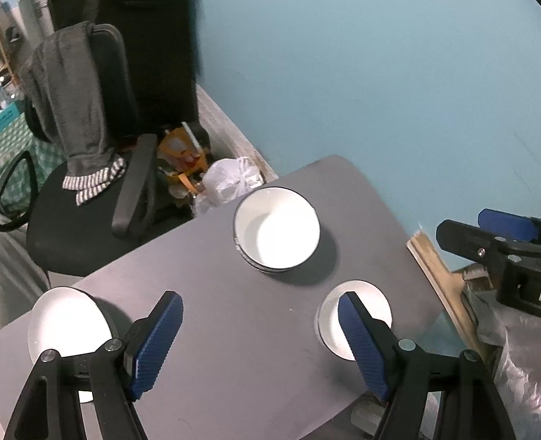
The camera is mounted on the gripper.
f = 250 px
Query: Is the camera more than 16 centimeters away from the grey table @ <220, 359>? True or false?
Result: True
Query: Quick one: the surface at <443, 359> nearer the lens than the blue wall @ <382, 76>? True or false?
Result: True
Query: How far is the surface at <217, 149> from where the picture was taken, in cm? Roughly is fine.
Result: About 112 centimeters
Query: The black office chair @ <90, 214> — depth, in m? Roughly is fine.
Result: About 0.57 meters
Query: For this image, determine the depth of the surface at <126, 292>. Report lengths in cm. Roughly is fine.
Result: About 31 centimeters
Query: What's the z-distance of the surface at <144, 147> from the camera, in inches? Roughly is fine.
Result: About 20 inches
